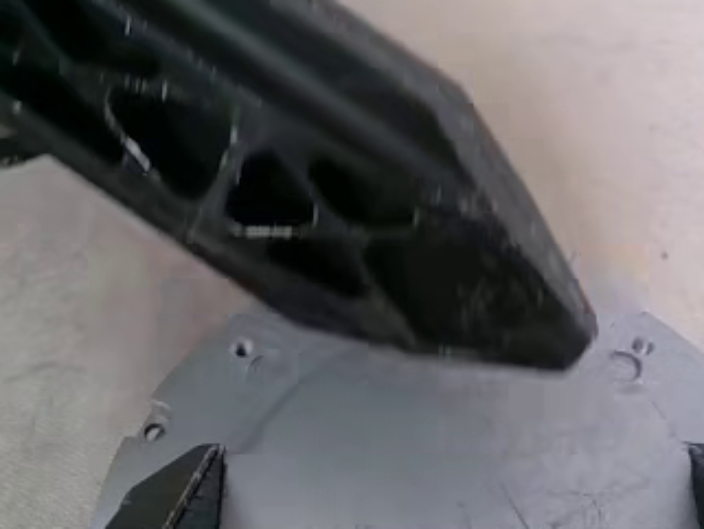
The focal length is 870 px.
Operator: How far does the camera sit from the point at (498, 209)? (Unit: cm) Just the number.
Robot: 8.1
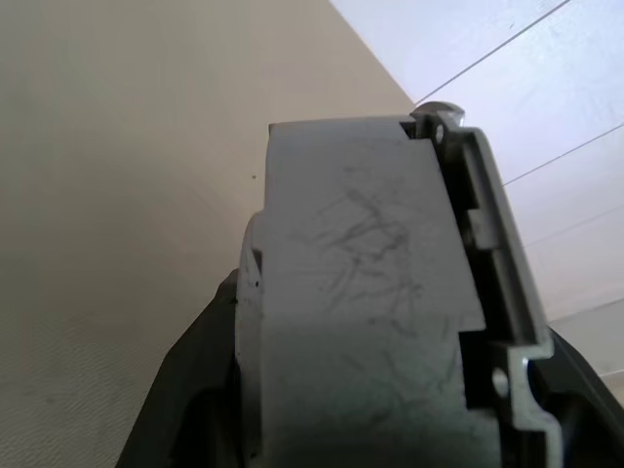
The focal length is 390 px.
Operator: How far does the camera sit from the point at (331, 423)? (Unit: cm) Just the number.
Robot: 5.5
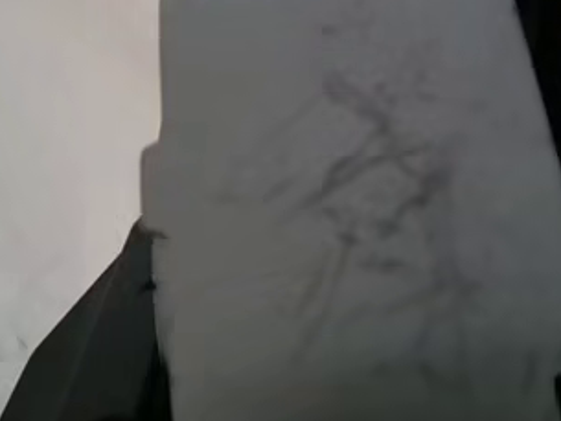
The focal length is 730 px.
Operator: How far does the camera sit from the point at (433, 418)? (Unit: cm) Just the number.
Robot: 6.3
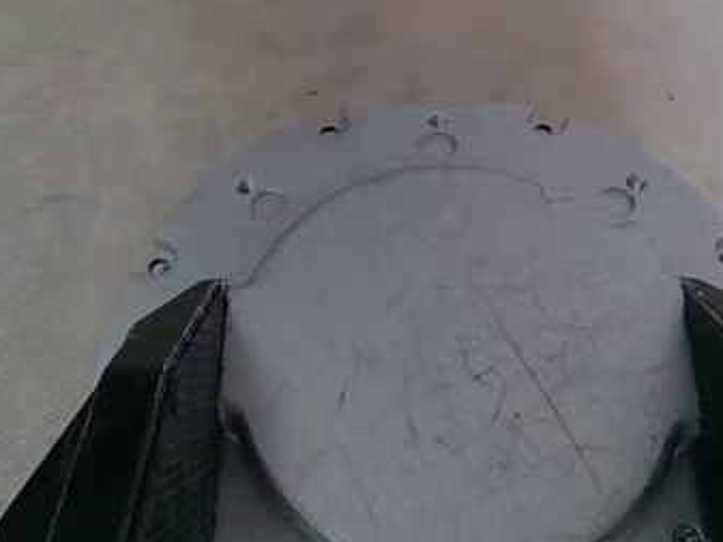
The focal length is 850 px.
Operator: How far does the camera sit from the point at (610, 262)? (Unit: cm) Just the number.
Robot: 10.7
